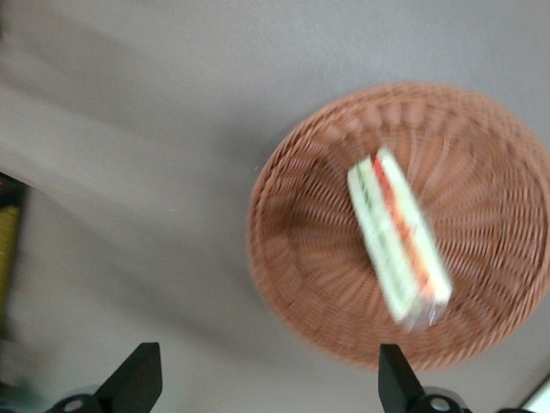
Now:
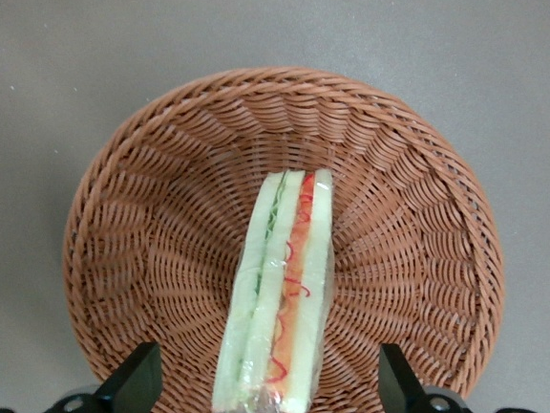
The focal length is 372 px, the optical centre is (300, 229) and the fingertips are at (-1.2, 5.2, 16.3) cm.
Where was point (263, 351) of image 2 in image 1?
[408, 274]
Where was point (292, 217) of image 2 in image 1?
[379, 190]
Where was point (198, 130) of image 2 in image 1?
[293, 171]
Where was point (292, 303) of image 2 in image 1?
[409, 239]
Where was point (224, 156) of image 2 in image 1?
[313, 176]
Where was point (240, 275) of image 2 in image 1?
[368, 242]
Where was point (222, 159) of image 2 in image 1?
[313, 179]
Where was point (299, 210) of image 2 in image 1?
[380, 184]
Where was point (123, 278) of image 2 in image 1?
[295, 284]
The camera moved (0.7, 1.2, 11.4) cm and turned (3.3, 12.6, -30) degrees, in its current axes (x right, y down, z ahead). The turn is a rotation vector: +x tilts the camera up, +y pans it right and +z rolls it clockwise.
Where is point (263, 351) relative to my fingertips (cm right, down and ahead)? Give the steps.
Same point in image 1: (408, 274)
Lens distortion: small
Corrected for the turn = (408, 274) rotated by (-3.3, -12.6, 30) degrees = (286, 320)
Parallax in y = 320 - 351 = -31 px
Pixels from centre = 320 - 229 = 91 px
Depth = (focal length * move down - pixels from centre * move ahead) / parallax = (372 * 1.2 - 91 * 11.4) / (-31) = (446.4 - 1037.4) / (-31) = -591 / (-31) = 19.1 cm
Right of the camera = (x - centre x) * depth / focal length = (263 - 300) * 19.1 / 372 = -1.9 cm
Down from the camera = (y - centre y) * depth / focal length = (351 - 229) * 19.1 / 372 = 6.3 cm
Offset = (right, down, depth) - fingertips = (-1.9, 6.3, 19.1) - (-1.2, 5.2, 16.3) = (-0.7, 1.1, 2.8) cm
Between the fingers? no
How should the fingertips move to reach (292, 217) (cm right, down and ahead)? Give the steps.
Same point in image 1: (379, 190)
Lens distortion: small
Corrected for the turn = (379, 190) rotated by (-3.3, -12.6, 30) degrees = (303, 234)
Parallax in y = 234 - 217 = 17 px
Pixels from centre = 234 - 229 = 5 px
Depth = (focal length * move down - pixels from centre * move ahead) / parallax = (372 * 1.2 - 5 * 11.4) / 17 = (446.4 - 57) / 17 = 389.4 / 17 = 22.9 cm
Right of the camera = (x - centre x) * depth / focal length = (292 - 300) * 22.9 / 372 = -0.5 cm
Down from the camera = (y - centre y) * depth / focal length = (217 - 229) * 22.9 / 372 = -0.7 cm
Offset = (right, down, depth) - fingertips = (-0.5, -0.7, 22.9) - (-1.2, 5.2, 16.3) = (0.7, -5.9, 6.6) cm
Between the fingers? no
